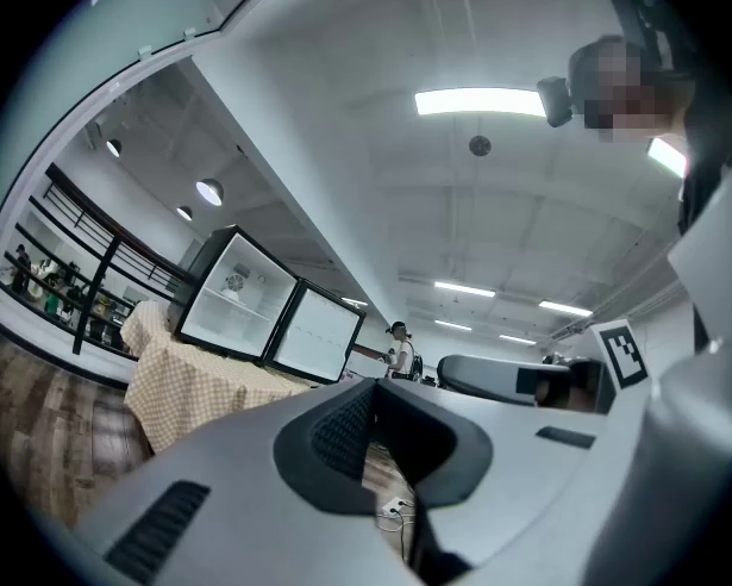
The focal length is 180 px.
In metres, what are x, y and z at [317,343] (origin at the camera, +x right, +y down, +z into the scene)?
(-0.247, 0.256, 0.875)

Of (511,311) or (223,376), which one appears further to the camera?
(511,311)

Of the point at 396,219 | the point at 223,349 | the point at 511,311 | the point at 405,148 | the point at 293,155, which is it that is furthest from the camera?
the point at 511,311

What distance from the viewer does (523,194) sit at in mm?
2017

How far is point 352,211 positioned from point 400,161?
108.9 centimetres

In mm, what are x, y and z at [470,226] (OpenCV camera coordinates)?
(1950, -1236, 2964)

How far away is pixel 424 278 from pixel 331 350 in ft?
13.794

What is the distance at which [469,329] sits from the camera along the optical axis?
5756mm

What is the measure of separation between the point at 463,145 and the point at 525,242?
216.1 centimetres

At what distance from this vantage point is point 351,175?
2.382 metres

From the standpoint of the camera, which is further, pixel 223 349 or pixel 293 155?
pixel 293 155

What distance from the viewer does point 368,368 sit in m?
2.038

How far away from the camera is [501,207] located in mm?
2377

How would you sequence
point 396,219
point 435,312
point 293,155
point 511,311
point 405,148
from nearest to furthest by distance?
point 293,155 < point 405,148 < point 396,219 < point 511,311 < point 435,312

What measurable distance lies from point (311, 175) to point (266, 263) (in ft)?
5.278

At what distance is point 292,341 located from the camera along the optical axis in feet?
2.651

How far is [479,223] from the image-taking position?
2817mm

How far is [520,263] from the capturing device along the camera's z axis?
3131 millimetres

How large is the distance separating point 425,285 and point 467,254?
1.496 metres

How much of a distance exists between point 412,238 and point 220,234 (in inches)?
144.50

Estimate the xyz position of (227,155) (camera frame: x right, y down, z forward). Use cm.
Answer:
(-250.4, -248.9, 230.3)

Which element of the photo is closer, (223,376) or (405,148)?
(223,376)

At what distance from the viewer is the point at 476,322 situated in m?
5.631
